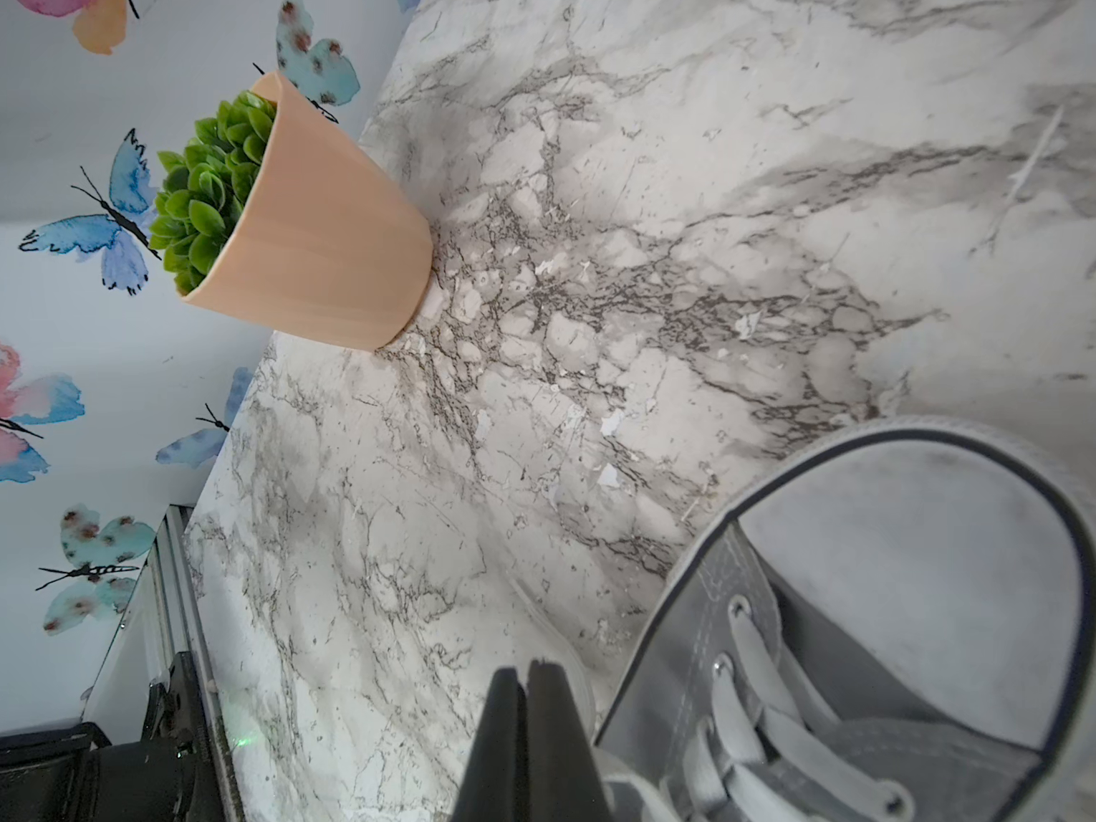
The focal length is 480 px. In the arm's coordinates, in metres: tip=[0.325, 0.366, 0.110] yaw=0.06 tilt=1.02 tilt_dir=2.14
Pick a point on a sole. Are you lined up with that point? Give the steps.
Sole: at (1082, 509)
Going straight down, the gripper lands at: (664, 676)
Error right in the picture: about 0.096 m
Error up in the picture: about 0.034 m
Picture right, in the arm's axes = (cos(yaw), sin(yaw)) = (cos(0.06), sin(0.06)) = (0.998, 0.060)
Picture up, in the arm's axes = (-sin(yaw), cos(yaw)) = (-0.060, 0.998)
Move = error right * picture right + error up * picture up = 0.096 * (0.998, 0.060) + 0.034 * (-0.060, 0.998) = (0.094, 0.040) m
New position = tip + move = (0.325, 0.366) + (0.094, 0.040) = (0.419, 0.406) m
Distance to move = sqrt(0.094^2 + 0.040^2) = 0.102 m
Lined up (within 0.02 m)? 0.102 >= 0.02, so no
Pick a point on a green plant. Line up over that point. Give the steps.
Green plant: at (213, 172)
Going straight down, the gripper lands at: (664, 676)
Error right in the picture: about -0.204 m
Error up in the picture: about 0.242 m
Picture right, in the arm's axes = (cos(yaw), sin(yaw)) = (cos(0.06), sin(0.06)) = (0.998, 0.060)
Picture up, in the arm's axes = (-sin(yaw), cos(yaw)) = (-0.060, 0.998)
Move = error right * picture right + error up * picture up = -0.204 * (0.998, 0.060) + 0.242 * (-0.060, 0.998) = (-0.218, 0.229) m
New position = tip + move = (0.325, 0.366) + (-0.218, 0.229) = (0.107, 0.595) m
Distance to move = sqrt((-0.218)^2 + 0.229^2) = 0.316 m
Lined up to begin with (within 0.02 m)? 0.316 >= 0.02, so no
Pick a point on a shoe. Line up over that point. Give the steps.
Shoe: at (877, 680)
Going straight down, the gripper lands at: (664, 676)
Error right in the picture: about 0.055 m
Error up in the picture: about 0.003 m
Picture right, in the arm's axes = (cos(yaw), sin(yaw)) = (cos(0.06), sin(0.06)) = (0.998, 0.060)
Picture up, in the arm's axes = (-sin(yaw), cos(yaw)) = (-0.060, 0.998)
Move = error right * picture right + error up * picture up = 0.055 * (0.998, 0.060) + 0.003 * (-0.060, 0.998) = (0.055, 0.006) m
New position = tip + move = (0.325, 0.366) + (0.055, 0.006) = (0.380, 0.372) m
Distance to move = sqrt(0.055^2 + 0.006^2) = 0.055 m
Lined up to begin with (within 0.02 m)? 0.055 >= 0.02, so no
